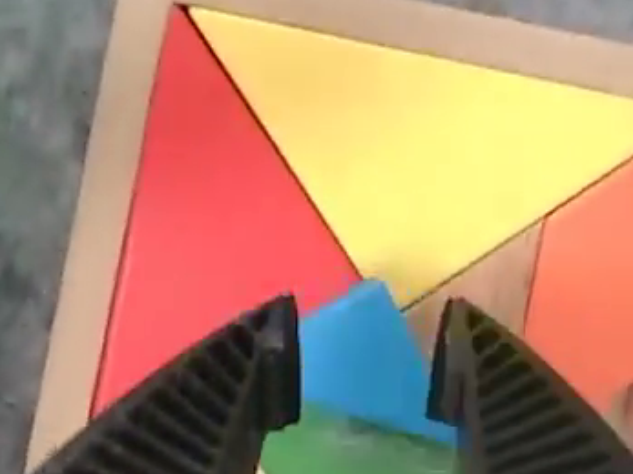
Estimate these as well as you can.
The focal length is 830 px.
viewer distance to the square wooden tray at (440, 17): 15.6 cm
distance from camera to the red triangle at (205, 230): 16.1 cm
3D distance between the point at (320, 330) and the light blue square at (376, 367): 1.3 cm
the yellow triangle at (440, 146) observed depth: 15.8 cm
